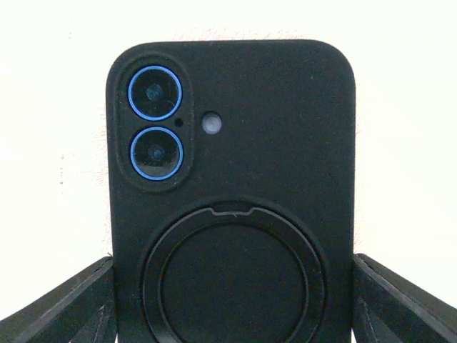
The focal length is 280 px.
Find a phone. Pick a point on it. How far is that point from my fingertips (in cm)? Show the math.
Where the fingertips would meet: pixel (233, 271), depth ≈ 9.5 cm
Phone: pixel (232, 133), depth ≈ 8.2 cm
Ahead = object depth − fingertip depth = 8.2 − 9.5 = -1.3 cm
Right of the fingertips ≈ 0.0 cm
Down from the fingertips ≈ -4.5 cm
Straight-line distance = √(ahead² + right² + down²) = √((-1.3)² + 0.0² + (-4.5)²) = 4.7 cm
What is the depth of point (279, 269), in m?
0.082
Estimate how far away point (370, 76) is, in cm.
9.2
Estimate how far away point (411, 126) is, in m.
0.093
